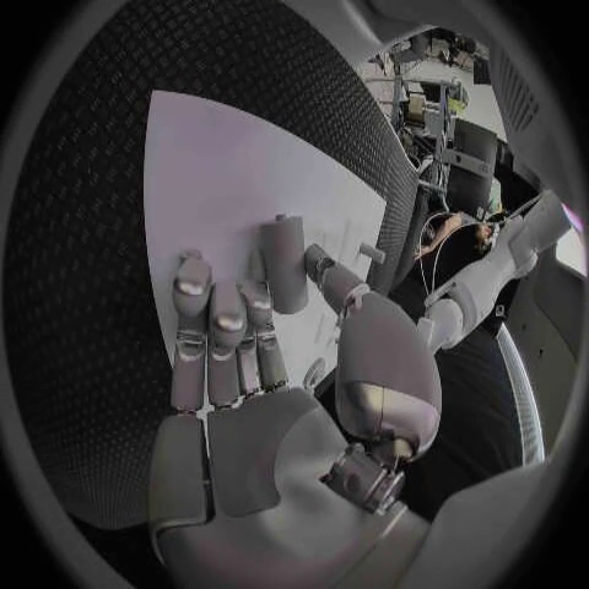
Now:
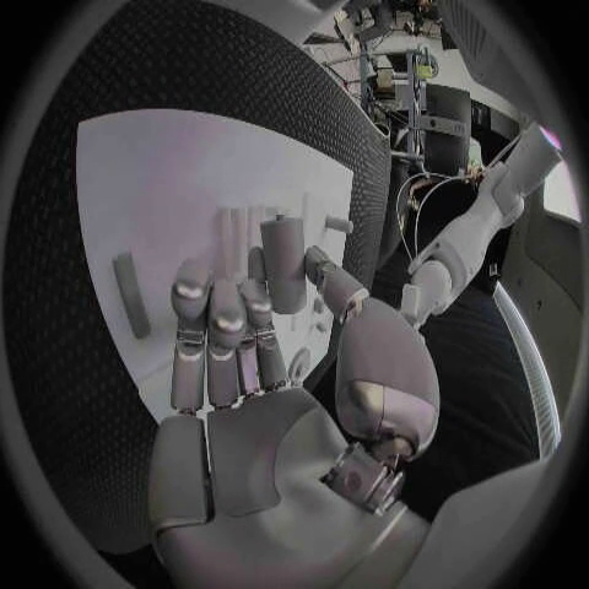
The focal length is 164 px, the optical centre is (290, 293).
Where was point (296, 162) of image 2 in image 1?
[343, 189]
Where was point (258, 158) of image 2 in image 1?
[315, 182]
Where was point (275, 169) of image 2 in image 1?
[327, 194]
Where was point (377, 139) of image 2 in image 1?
[407, 170]
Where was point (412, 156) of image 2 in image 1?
[435, 187]
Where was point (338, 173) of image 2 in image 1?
[370, 200]
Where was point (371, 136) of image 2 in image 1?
[402, 166]
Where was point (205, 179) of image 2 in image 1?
[271, 193]
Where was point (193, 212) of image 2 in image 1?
[256, 222]
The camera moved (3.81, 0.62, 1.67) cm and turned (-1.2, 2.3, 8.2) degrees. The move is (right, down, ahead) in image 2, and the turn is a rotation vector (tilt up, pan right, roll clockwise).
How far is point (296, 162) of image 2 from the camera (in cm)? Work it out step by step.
In image 1: (343, 189)
Lens distortion: too large to triangulate
Depth by eye ≈ 17.6 cm
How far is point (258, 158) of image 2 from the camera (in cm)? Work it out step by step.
In image 1: (315, 182)
Lens distortion: too large to triangulate
Depth by eye ≈ 14.0 cm
